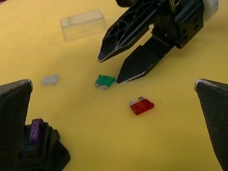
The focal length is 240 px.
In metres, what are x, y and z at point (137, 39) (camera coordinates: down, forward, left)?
(-0.044, 0.231, -0.022)

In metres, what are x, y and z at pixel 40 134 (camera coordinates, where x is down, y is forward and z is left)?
(0.035, 0.172, 0.053)

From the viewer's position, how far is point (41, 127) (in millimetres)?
177

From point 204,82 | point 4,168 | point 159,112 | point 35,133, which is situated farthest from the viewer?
point 159,112

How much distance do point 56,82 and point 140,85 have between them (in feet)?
0.31

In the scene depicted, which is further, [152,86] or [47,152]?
[152,86]

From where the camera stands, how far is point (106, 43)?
0.23m

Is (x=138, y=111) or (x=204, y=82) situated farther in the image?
(x=138, y=111)

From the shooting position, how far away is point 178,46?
0.25 meters

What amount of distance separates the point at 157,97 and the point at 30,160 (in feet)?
0.39

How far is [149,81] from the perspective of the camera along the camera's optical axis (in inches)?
9.44

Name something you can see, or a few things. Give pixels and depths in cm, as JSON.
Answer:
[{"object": "green fuse", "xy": [104, 81], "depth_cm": 25.0}]

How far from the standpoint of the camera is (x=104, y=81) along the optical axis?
9.88 inches

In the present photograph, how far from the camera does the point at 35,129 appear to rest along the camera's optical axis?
0.17 meters

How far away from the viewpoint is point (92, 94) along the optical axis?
238 mm

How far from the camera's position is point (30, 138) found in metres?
0.17

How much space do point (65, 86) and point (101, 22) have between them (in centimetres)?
15.3
